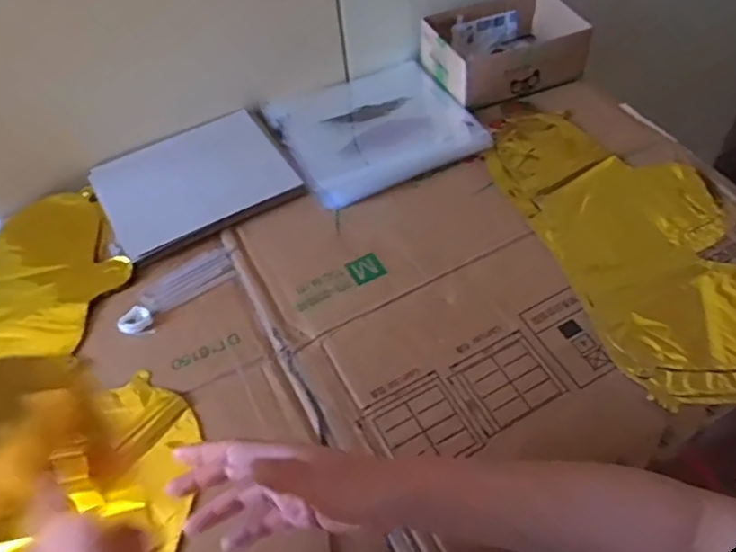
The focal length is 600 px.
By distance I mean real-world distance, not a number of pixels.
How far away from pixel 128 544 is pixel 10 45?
53.5 cm

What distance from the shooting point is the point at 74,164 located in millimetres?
703

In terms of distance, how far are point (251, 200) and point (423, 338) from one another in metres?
0.263

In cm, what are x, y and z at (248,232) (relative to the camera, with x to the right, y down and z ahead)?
(-12.8, -4.7, 65.9)

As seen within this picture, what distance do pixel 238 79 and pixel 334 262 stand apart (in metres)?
0.302

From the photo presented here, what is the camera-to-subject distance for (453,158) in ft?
2.352

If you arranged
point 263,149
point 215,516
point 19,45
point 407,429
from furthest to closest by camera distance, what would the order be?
point 263,149 > point 19,45 > point 407,429 > point 215,516

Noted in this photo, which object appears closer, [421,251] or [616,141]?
[421,251]

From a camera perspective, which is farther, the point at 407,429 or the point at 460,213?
the point at 460,213

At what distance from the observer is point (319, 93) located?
2.676 feet

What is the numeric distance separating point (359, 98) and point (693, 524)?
24.82 inches

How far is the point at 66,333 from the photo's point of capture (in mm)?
591

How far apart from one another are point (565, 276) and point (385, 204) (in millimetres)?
213

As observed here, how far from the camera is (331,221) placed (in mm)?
661

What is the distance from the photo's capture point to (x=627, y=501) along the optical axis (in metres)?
0.389

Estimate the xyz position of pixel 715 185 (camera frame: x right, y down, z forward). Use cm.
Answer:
(40.4, -10.5, 67.5)

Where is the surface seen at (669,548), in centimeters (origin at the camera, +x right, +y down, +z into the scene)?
(19.0, 17.3, 36.9)

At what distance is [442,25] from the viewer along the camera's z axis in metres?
0.810

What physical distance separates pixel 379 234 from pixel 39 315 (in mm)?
344

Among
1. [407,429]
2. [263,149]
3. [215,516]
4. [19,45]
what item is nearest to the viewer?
[215,516]

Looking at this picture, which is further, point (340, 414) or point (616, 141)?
point (616, 141)

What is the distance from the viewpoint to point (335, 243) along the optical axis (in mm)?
645

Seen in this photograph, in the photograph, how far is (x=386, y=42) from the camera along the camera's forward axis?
822mm
